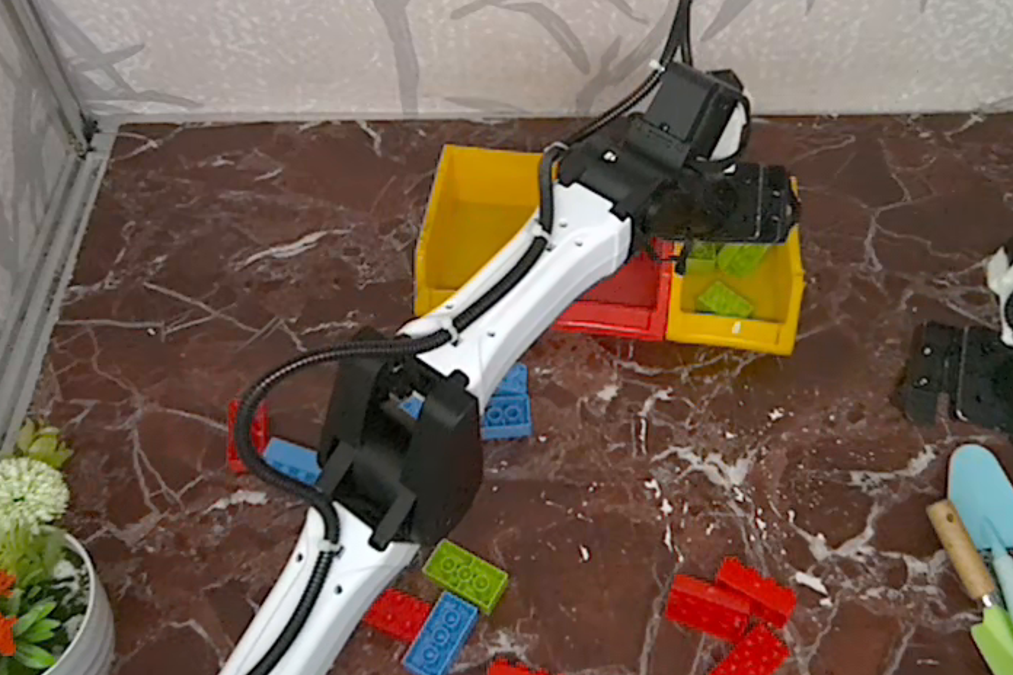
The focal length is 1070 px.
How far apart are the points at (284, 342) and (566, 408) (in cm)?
28.6
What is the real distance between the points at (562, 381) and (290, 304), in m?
0.287
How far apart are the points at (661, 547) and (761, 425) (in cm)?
15.5
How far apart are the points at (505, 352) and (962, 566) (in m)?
0.471
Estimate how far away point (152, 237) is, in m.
1.133
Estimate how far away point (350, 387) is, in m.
0.657
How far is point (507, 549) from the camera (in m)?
0.913
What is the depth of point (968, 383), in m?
0.682
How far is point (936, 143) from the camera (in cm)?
121.2
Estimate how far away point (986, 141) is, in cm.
122.2
